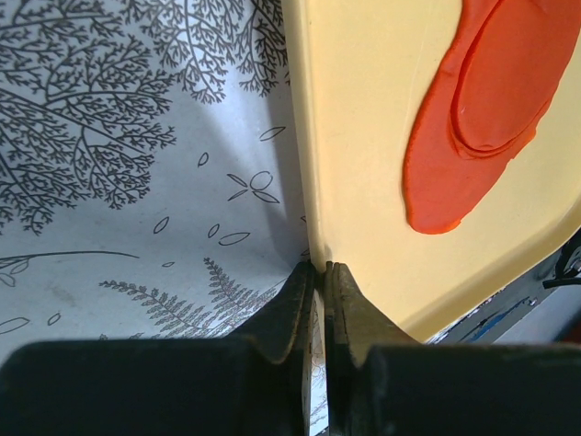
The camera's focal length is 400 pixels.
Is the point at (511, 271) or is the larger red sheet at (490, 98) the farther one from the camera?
point at (511, 271)
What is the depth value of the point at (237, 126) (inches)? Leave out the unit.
4.0
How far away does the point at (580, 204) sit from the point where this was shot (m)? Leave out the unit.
0.267
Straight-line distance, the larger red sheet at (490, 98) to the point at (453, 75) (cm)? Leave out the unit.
2.7
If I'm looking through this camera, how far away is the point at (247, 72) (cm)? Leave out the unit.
9.4
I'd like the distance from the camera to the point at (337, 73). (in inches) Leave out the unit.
4.1
